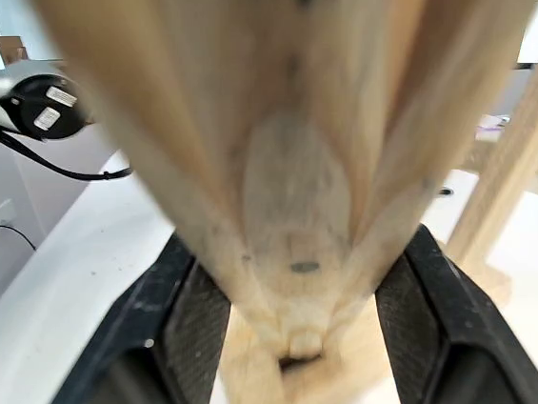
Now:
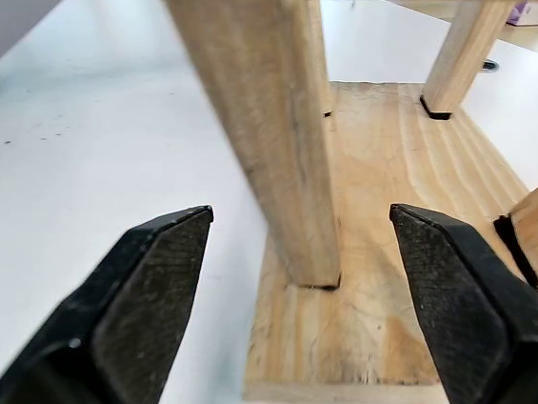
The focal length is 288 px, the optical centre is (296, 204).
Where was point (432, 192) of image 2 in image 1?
hidden
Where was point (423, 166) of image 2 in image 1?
hidden
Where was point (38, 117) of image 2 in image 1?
[113, 250]
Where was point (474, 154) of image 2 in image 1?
hidden
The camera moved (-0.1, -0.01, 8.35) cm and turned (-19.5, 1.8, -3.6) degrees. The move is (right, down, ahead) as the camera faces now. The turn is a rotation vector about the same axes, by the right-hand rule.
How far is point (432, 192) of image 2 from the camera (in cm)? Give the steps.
Same point in image 1: hidden, so can't triangulate
Depth by eye ≈ 15.5 cm
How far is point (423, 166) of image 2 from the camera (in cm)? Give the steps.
Same point in image 1: hidden, so can't triangulate
Depth by eye ≈ 17.3 cm
